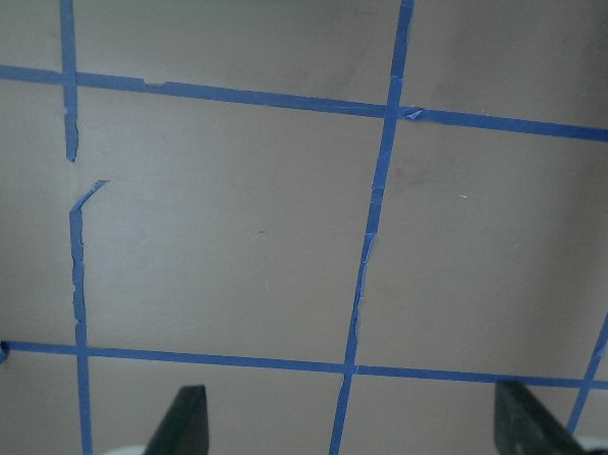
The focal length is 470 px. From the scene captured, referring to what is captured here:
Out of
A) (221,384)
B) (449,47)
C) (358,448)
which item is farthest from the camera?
(358,448)

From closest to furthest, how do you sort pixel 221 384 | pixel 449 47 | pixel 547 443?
pixel 547 443
pixel 449 47
pixel 221 384

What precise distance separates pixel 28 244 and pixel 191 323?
150 mm

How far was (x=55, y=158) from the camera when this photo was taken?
371mm

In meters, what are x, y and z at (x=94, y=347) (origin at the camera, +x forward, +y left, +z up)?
(0.429, 0.189, -0.108)

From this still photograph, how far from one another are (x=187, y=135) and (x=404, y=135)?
0.17 metres

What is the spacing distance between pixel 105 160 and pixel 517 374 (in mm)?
418

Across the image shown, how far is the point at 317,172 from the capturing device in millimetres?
381

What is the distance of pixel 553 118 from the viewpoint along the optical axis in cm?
37.1

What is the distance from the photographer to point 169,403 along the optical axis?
45.2 cm

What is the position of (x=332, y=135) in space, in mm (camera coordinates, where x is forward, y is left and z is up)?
(371, -22, 72)

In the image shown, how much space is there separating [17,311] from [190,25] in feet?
0.94

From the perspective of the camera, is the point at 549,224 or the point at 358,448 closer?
the point at 549,224

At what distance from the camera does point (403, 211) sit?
39.4 centimetres

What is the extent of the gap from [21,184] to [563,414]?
542mm

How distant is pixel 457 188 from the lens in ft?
1.27

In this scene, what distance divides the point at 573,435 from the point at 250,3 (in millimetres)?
511

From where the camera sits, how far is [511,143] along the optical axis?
0.38m

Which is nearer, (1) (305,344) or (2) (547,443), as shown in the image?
(2) (547,443)

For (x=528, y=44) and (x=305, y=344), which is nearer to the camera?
(x=528, y=44)

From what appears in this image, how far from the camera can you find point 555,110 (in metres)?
0.37

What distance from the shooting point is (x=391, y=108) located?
365 mm

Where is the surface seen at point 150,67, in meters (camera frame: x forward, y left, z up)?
(0.350, 0.114, 0.118)
